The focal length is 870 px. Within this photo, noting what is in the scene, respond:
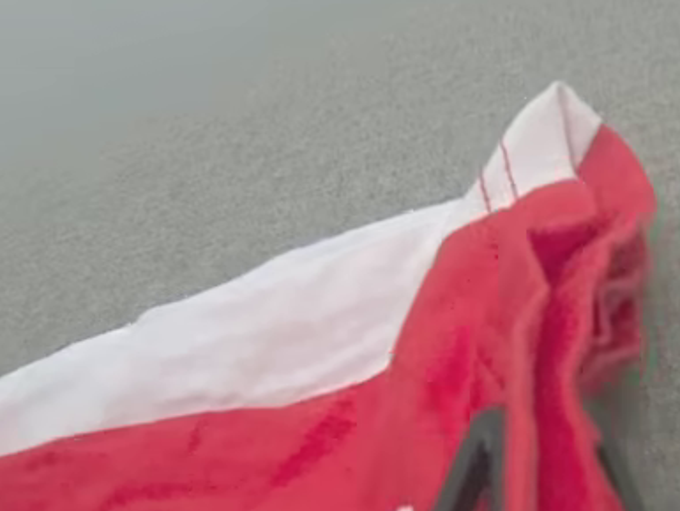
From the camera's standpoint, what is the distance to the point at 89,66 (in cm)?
74.2

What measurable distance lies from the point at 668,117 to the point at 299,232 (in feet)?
0.305

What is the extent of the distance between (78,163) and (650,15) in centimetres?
22.3

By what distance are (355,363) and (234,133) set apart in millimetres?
163

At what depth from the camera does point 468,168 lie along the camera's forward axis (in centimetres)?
20.8

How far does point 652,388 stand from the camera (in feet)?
0.434

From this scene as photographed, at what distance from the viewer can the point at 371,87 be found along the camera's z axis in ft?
0.913

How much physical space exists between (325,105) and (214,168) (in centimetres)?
3.9

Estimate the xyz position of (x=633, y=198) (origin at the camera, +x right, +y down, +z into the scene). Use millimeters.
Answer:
(48, -10, 140)

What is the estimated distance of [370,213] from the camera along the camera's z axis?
215mm

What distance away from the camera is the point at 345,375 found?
15.5 centimetres

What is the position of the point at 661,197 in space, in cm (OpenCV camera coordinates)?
(6.3, -1.2, 16.6)

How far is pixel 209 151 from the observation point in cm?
30.0

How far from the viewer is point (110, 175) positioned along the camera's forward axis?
32.5 cm

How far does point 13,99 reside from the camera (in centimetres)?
77.4

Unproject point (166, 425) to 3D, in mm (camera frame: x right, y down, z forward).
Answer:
(-31, 31, 163)
